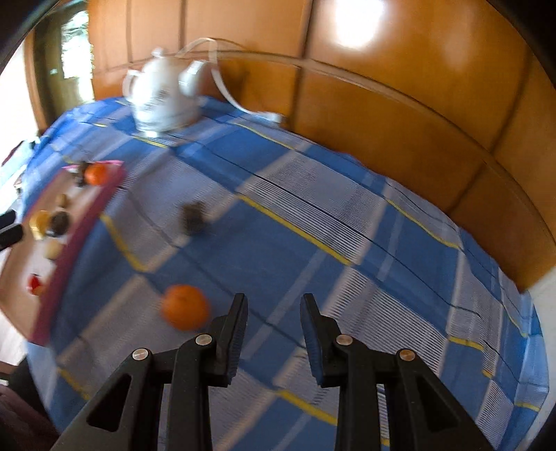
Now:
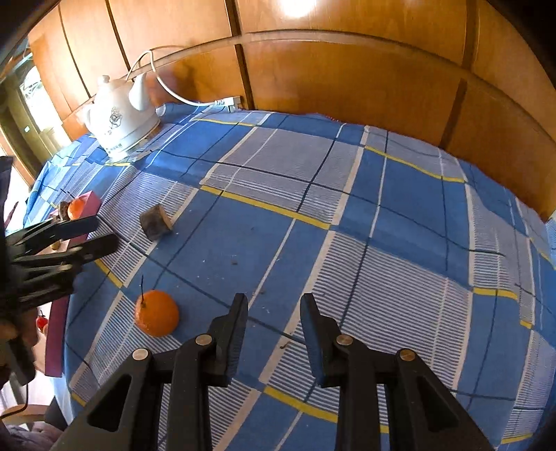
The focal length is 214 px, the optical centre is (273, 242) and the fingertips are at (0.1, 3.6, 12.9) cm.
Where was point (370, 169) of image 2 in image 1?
[387, 220]
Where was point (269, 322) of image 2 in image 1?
[289, 333]
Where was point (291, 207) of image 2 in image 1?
[319, 237]
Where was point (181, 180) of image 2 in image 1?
[219, 182]
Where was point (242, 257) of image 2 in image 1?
[272, 273]
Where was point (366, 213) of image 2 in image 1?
[378, 258]
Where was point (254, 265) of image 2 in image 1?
[282, 283]
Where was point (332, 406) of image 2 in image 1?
[333, 411]
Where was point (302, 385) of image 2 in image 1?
[311, 390]
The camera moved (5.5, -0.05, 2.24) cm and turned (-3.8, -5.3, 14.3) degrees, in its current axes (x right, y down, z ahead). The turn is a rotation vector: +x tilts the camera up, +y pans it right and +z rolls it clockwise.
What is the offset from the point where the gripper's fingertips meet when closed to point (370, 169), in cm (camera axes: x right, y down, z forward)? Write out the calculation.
Match in image 1: (387, 220)
Lens distortion: too large to triangulate
Depth ≈ 24.1 cm
Right of the camera ≈ 12.3 cm
Down from the camera ≈ -9.2 cm
From the fingertips = (right, down, depth) − fingertips = (12.3, -9.2, 24.1) − (0.1, 3.6, 12.9) = (12.2, -12.8, 11.2) cm
Would the fingertips close on that exact spot? no
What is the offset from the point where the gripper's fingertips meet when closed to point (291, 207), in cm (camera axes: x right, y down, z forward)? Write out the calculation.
Match in image 1: (319, 237)
Lens distortion: small
With the camera's turn undone = (319, 237) rotated by (3.8, 5.3, -14.3) degrees = (336, 209)
Parallax in x = 336 − 291 = 45 px
Pixels from centre = 336 − 273 = 63 px
Depth = (focal length × move right − pixels from centre × move ahead) / parallax = (214 × 5.5 − 63 × 2.24) / 45 = (1177 − 141.12) / 45 = 1035.88 / 45 = 23.0 cm
Right of the camera = (x − centre x) × depth / focal length = (291 − 273) × 23.0 / 214 = 1.9 cm
Down from the camera = (y − centre y) × depth / focal length = (207 − 242) × 23.0 / 214 = -3.8 cm
From the fingertips = (right, down, depth) − fingertips = (1.9, -3.8, 23.0) − (0.1, 3.6, 12.9) = (1.8, -7.4, 10.1) cm
Would the fingertips close on that exact spot? no
